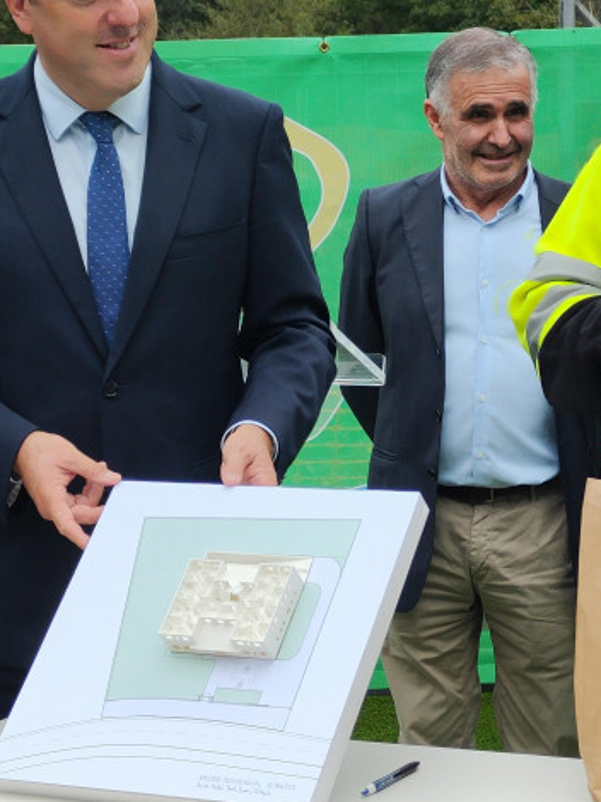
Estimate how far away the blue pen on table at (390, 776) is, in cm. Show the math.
Endpoints: (361, 795), (419, 763)
Physical size ≈ 8.1 cm
Apparent size = √((419 - 361)² + (795 - 763)²) = 66 px
Focal length ≈ 1410 px
Depth = focal length · physical size / apparent size = 1410 · 8.1 / 66 = 173.0 cm
